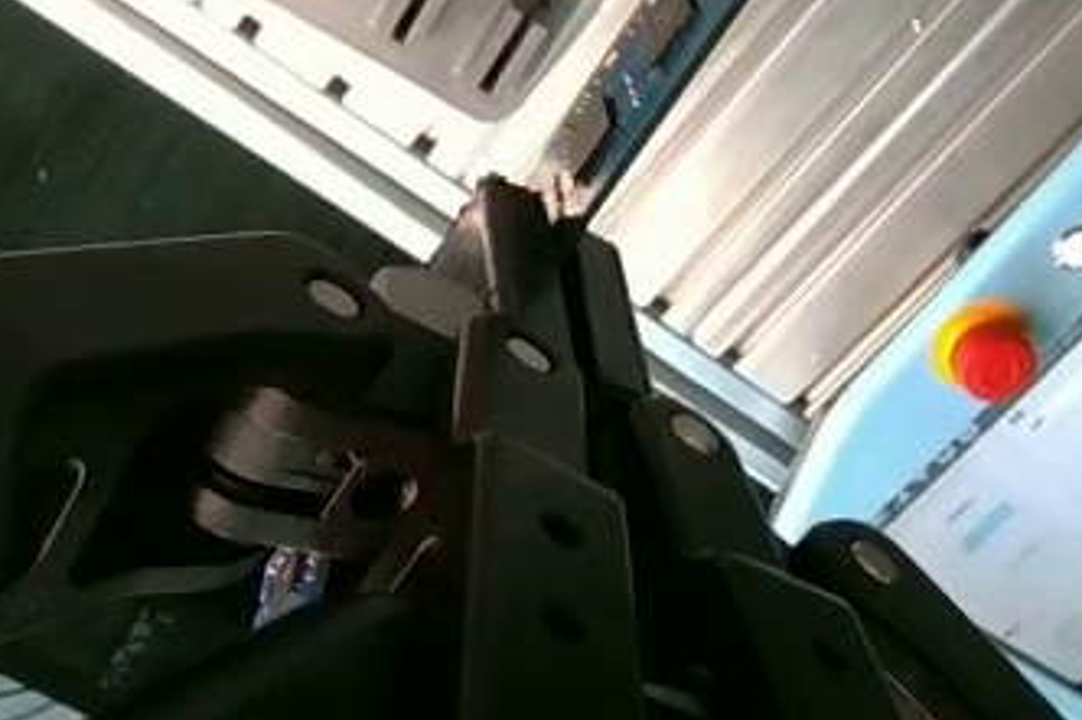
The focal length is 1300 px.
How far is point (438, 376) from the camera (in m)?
0.126
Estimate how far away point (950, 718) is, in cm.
11.0
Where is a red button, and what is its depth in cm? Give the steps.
Location: (992, 360)
Edge pixels: (962, 383), (1027, 339)
Size in pixels = √((1027 - 962)² + (383 - 339)²) = 78 px
Real size ≈ 2.8 cm
Distance = focal length × real size / size in pixels = 1300 × 2.8 / 78 = 46.7 cm
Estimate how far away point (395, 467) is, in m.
0.115
